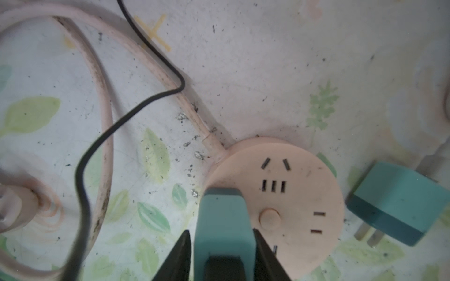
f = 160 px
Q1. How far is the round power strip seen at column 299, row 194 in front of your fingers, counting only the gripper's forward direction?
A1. 1.8 cm

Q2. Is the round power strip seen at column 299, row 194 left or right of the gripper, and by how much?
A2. Right by 5.1 cm

